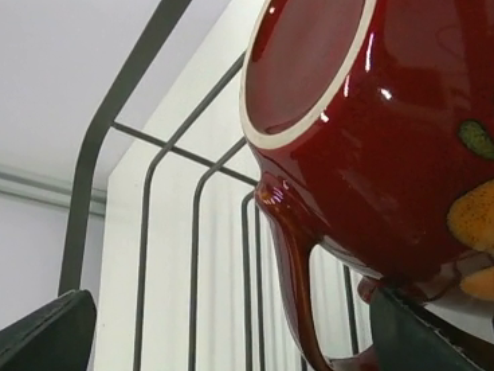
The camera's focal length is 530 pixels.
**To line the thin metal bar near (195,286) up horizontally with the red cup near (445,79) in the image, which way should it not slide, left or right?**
Left.

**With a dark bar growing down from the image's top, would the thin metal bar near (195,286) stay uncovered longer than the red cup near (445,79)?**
Yes.

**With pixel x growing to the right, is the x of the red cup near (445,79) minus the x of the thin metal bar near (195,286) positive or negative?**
Positive.

